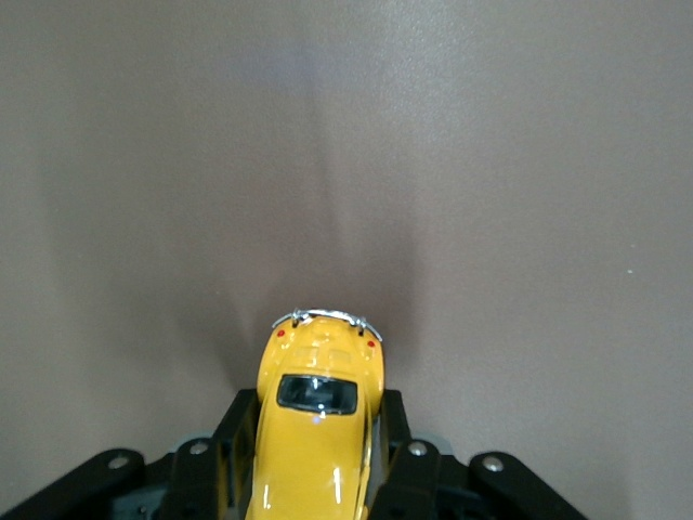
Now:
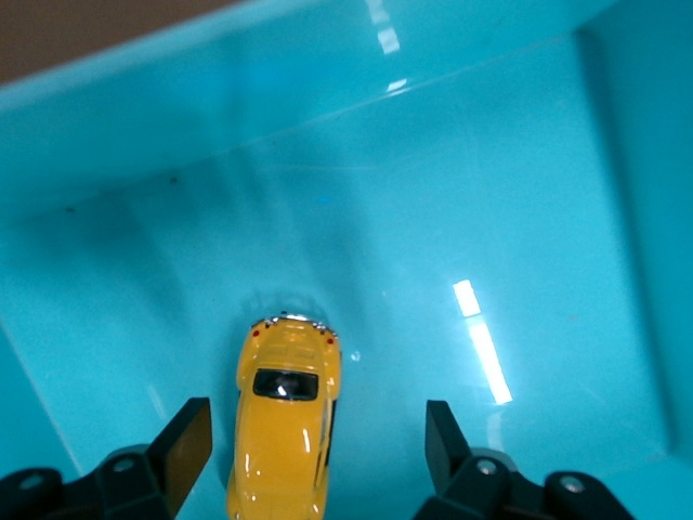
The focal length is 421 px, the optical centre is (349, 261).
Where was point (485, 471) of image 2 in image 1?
on the gripper
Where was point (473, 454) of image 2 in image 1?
on the gripper
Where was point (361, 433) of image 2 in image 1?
out of view
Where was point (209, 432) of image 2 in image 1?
on the gripper
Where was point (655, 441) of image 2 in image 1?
out of view
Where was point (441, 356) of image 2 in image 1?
out of view
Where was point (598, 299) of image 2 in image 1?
out of view
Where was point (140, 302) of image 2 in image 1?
out of view
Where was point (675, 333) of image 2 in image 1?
out of view
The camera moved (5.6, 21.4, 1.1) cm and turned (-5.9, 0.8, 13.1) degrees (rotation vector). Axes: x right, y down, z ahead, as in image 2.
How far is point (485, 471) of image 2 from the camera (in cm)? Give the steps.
Same point in image 1: it moves with the camera, so can't triangulate
Estimated depth ~ 10.5 cm
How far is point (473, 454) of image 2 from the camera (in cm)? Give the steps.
Same point in image 1: it moves with the camera, so can't triangulate
Estimated depth ~ 11.9 cm
